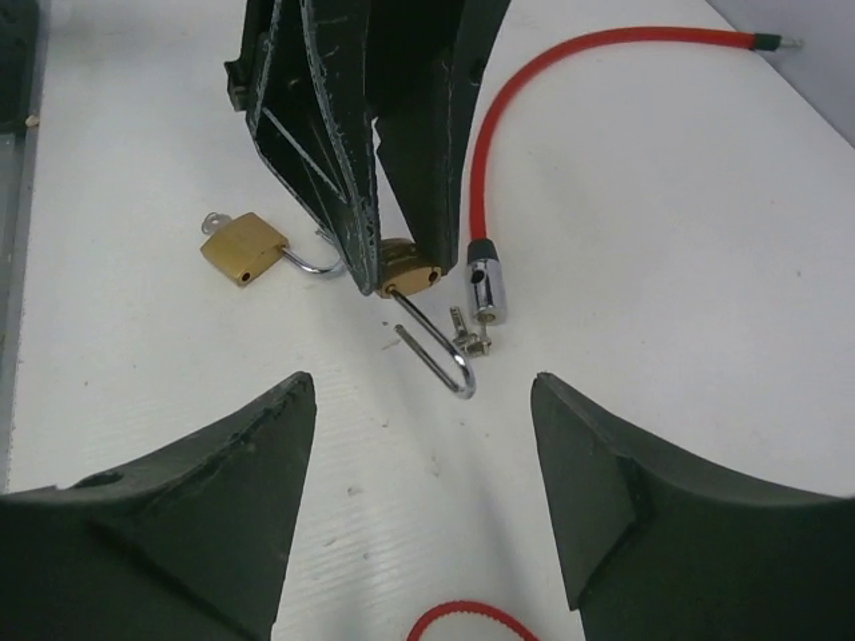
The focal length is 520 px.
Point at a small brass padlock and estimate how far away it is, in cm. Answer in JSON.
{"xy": [245, 246], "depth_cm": 36.2}
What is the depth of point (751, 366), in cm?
35.6
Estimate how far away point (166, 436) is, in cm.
30.8
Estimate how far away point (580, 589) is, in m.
0.101
